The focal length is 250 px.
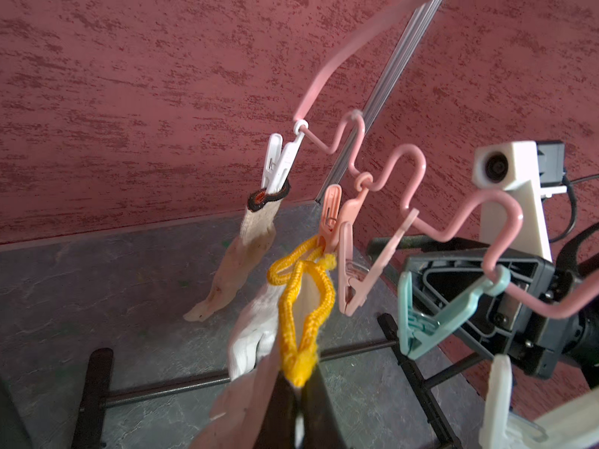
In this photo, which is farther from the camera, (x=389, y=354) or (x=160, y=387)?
(x=389, y=354)

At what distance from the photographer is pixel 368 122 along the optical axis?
769mm

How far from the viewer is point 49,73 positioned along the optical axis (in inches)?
12.49

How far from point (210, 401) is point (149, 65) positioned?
47.9 cm

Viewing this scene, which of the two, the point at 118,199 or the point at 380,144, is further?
the point at 380,144

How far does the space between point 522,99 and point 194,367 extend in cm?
79.0

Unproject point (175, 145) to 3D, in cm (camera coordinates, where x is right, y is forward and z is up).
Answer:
(-23.7, 47.8, 14.1)

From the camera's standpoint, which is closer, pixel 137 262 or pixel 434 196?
pixel 137 262

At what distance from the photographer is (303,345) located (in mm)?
85

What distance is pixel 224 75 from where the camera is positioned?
0.442 metres

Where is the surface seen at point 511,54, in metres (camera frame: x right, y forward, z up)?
(0.444, 0.526, 0.334)

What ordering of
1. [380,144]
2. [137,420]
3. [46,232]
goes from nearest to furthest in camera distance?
[137,420]
[46,232]
[380,144]

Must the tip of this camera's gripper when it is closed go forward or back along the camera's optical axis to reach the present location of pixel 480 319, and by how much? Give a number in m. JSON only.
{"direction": "forward", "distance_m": 0.064}

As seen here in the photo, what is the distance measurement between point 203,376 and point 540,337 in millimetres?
421

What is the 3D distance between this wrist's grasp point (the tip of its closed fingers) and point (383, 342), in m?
0.565

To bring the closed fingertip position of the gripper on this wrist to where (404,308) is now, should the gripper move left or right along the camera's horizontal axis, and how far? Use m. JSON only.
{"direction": "right", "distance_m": 0.062}

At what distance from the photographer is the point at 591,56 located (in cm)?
45.2

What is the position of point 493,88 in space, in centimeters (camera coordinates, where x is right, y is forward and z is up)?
(42.8, 55.6, 28.3)

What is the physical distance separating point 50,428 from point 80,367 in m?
0.065

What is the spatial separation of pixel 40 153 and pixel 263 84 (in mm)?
373

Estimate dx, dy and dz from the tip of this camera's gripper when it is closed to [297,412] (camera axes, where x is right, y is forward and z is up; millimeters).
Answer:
(0, -28, 2)

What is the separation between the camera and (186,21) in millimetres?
360

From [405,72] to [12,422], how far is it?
949 mm

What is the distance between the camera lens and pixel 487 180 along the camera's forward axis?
193 millimetres

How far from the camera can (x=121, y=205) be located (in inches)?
19.75

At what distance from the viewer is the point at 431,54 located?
0.632 m

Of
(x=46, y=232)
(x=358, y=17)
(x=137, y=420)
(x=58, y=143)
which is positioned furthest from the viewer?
(x=358, y=17)
